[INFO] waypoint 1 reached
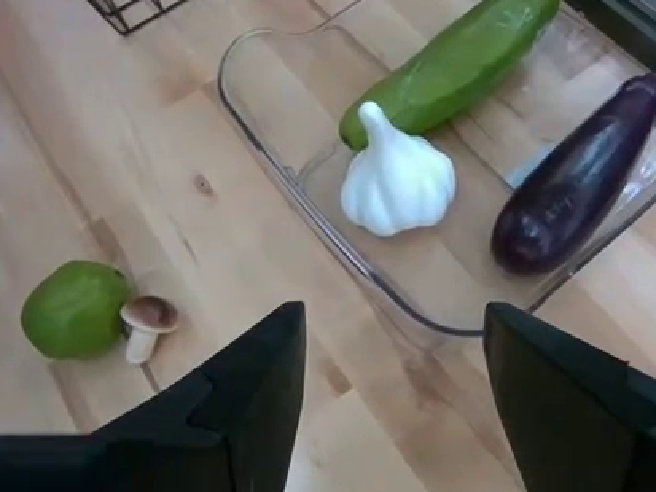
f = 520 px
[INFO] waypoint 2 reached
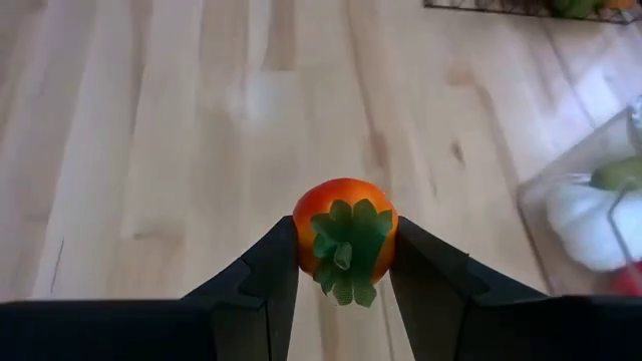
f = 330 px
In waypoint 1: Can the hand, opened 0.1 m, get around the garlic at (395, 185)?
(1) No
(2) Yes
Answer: (2) Yes
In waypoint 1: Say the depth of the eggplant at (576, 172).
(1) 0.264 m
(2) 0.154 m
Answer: (1) 0.264 m
